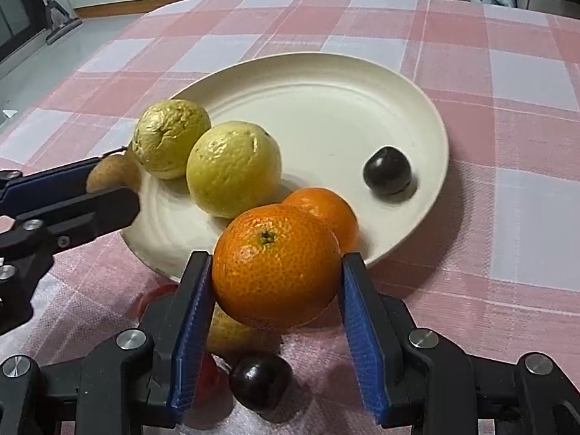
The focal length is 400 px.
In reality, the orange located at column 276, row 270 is 0.04m wide.
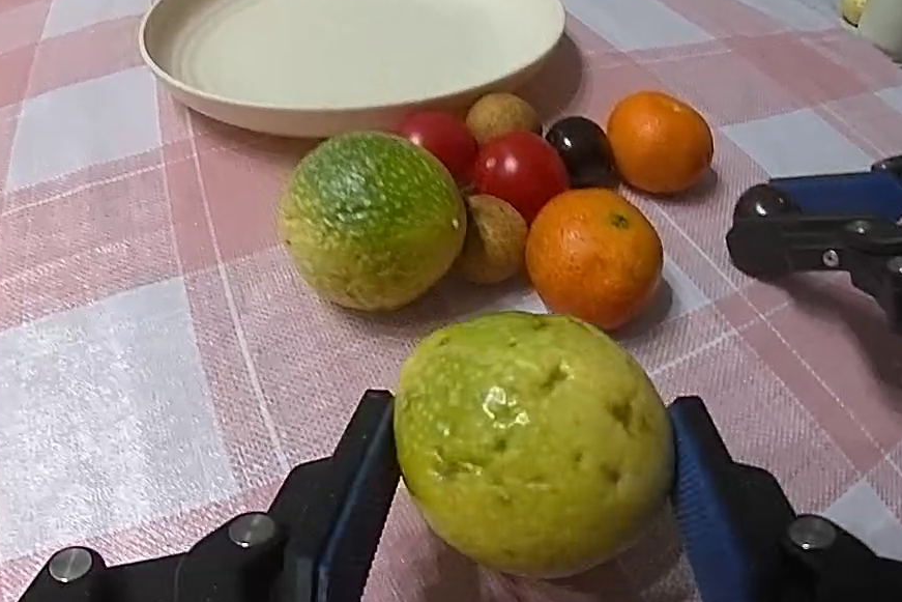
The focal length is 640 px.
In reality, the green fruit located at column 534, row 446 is 0.05m wide.
